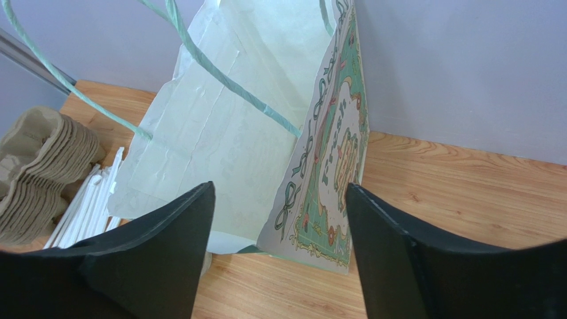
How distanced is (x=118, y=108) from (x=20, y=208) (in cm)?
24.1

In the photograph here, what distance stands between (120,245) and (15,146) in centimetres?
53.6

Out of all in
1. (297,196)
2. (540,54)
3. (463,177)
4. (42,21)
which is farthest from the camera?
(42,21)

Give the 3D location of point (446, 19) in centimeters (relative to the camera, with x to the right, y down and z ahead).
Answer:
(13.9, -11.6, 23.6)

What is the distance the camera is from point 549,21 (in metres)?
0.21

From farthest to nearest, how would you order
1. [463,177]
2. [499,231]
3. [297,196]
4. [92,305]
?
1. [463,177]
2. [499,231]
3. [297,196]
4. [92,305]

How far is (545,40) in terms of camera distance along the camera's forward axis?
226 mm

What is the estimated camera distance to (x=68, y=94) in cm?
65.2

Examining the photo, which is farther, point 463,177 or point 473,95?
point 463,177

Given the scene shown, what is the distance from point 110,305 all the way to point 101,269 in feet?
0.04

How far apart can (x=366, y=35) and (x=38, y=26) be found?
0.53 meters

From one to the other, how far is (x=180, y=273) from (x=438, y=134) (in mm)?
397

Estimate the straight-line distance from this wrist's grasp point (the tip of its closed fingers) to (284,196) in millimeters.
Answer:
6

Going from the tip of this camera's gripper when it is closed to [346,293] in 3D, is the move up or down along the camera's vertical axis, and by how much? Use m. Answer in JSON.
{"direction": "down", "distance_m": 0.158}

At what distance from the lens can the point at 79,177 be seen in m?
0.48

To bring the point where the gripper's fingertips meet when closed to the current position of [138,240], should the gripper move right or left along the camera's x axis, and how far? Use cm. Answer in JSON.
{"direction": "left", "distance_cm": 3.8}

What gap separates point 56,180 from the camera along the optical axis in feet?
1.49

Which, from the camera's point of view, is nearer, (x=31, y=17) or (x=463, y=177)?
(x=463, y=177)

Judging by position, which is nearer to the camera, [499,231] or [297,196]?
[297,196]

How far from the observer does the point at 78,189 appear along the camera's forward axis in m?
0.51

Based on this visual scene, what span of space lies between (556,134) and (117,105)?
2.290 feet

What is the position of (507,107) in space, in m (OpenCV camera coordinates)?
(0.246, -0.055, 0.306)

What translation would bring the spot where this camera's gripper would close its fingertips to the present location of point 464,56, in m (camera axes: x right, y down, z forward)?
(0.172, -0.112, 0.113)

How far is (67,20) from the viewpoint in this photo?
0.42 meters

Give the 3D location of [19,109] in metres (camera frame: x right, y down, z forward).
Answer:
(-0.542, -0.102, 0.588)

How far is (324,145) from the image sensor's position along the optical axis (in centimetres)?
21.1

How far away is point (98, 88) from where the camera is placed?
0.60m
